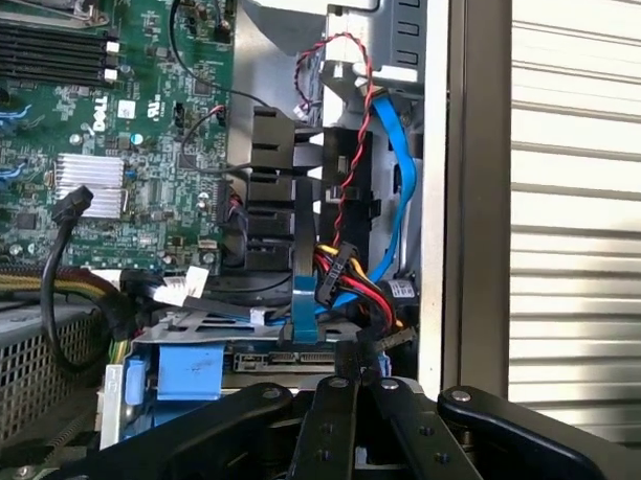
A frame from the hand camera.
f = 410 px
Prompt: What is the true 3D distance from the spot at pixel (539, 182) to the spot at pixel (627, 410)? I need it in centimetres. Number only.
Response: 23.8

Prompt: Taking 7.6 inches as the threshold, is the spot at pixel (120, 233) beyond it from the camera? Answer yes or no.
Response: yes

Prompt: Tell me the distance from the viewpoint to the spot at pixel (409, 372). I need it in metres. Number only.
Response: 0.186

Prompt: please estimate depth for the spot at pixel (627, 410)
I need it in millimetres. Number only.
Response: 394

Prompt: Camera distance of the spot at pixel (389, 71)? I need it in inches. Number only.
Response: 7.6

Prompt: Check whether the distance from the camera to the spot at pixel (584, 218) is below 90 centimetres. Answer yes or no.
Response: yes

